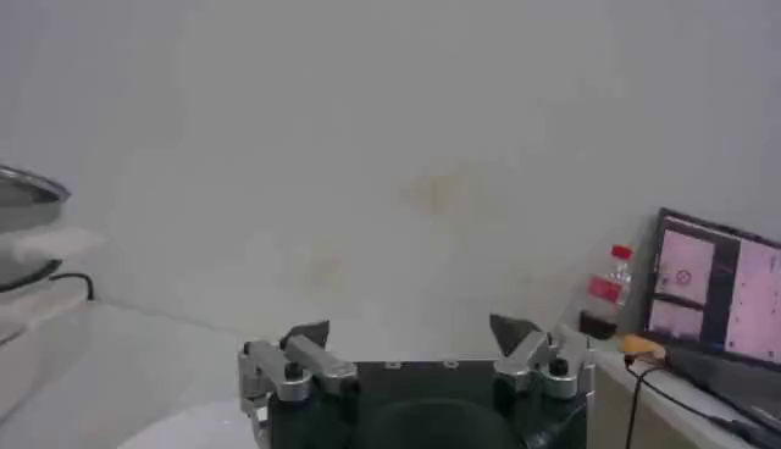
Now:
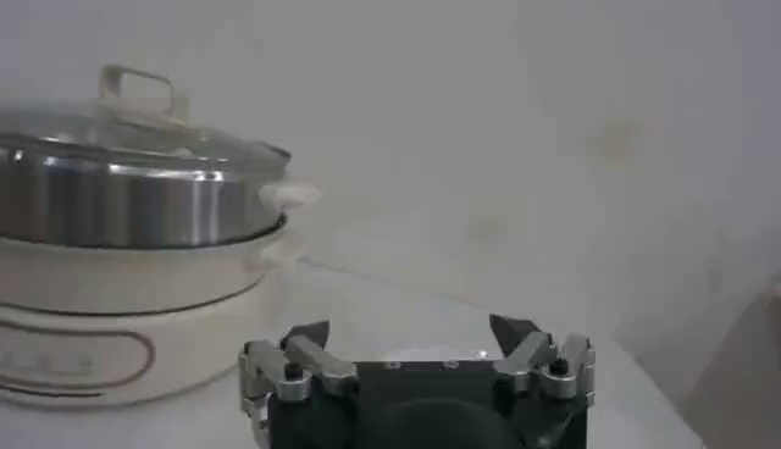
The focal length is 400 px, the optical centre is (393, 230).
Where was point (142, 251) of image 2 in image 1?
out of view
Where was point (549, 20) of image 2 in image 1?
[377, 81]
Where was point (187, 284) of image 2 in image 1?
out of view
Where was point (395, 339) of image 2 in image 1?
[200, 393]
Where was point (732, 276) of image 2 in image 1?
[532, 317]
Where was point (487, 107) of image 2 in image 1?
[319, 156]
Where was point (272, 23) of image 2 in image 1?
[91, 45]
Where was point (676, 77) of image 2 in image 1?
[483, 144]
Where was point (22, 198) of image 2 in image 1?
out of view
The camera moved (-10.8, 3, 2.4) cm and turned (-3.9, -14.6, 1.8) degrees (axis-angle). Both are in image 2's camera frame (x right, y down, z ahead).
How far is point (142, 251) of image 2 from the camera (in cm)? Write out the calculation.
Same point in image 1: out of view, so can't triangulate
Estimated depth ≈ 30.3 cm
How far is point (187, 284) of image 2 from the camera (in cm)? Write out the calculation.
Same point in image 1: out of view, so can't triangulate
Estimated depth ≈ 33.4 cm
